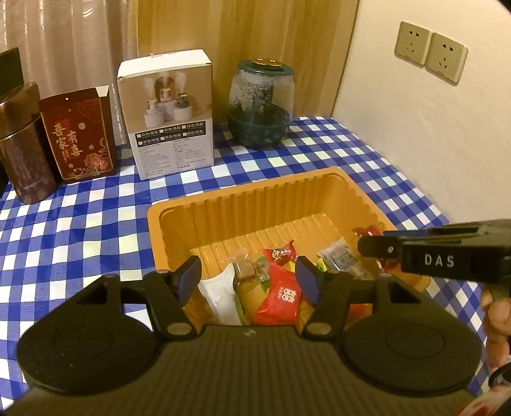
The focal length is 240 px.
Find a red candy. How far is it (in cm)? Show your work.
Location: (284, 254)
Endpoints: (267, 258), (294, 250)
Size in the image = sqrt((294 - 267)^2 + (258 - 250)^2) = 28 px
Real size ≈ 3.4 cm
Depth = focal length * real size / size in the image = 240 * 3.4 / 28 = 29.1 cm
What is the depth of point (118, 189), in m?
0.351
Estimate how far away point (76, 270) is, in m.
0.239
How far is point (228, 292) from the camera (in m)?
0.229
